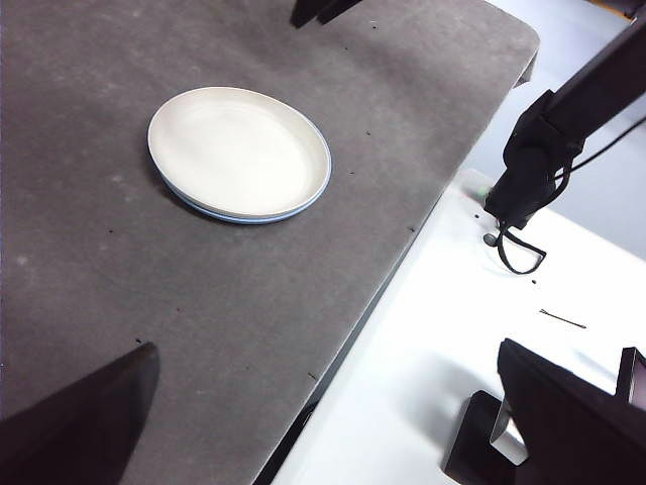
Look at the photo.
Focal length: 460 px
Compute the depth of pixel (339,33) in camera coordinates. Looks like 75.0 cm.
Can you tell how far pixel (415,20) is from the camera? Looks like 82.4 cm.
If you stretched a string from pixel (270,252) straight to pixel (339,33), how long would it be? Straight line: 44.2 cm.
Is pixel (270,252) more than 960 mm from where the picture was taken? nope
